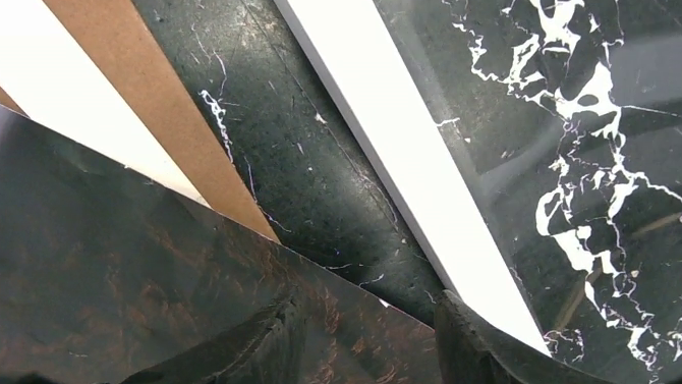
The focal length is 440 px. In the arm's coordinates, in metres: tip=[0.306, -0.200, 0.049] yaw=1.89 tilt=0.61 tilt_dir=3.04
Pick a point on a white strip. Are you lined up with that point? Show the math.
White strip: pixel (10, 33)
Spot straight below the gripper: (347, 263)
Offset right in the image ≈ -0.097 m
Offset up in the image ≈ 0.082 m
Image right, in the arm's axes = (cos(yaw), sin(yaw)) = (cos(1.89), sin(1.89)) = (-0.314, 0.949)
Image up, in the arm's axes = (-sin(yaw), cos(yaw)) = (-0.949, -0.314)
Move = offset right × image right + offset up × image up = -0.097 × (-0.314, 0.949) + 0.082 × (-0.949, -0.314) = (-0.047, -0.118) m
New position = tip + move = (0.306, -0.200) + (-0.047, -0.118) = (0.259, -0.318) m
Distance to move = √((-0.047)² + (-0.118)²) = 0.127 m
Lined up (within 0.02 m)? 0.127 ≥ 0.02, so no
